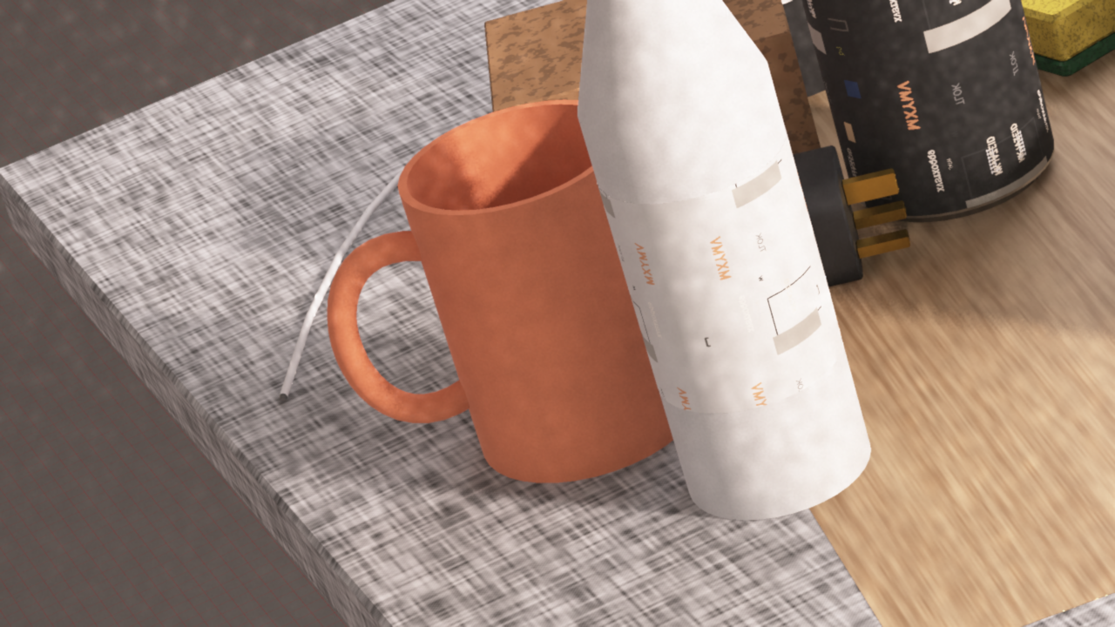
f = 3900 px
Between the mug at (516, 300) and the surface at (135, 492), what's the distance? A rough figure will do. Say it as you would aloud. Two hundred nine centimetres
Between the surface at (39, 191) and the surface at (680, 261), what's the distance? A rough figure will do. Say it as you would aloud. Forty-nine centimetres
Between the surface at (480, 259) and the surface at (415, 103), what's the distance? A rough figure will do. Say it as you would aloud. Thirty-five centimetres
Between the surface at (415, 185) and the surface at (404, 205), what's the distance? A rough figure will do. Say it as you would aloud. Two centimetres
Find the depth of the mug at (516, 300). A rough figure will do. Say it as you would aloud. One hundred twenty-five centimetres
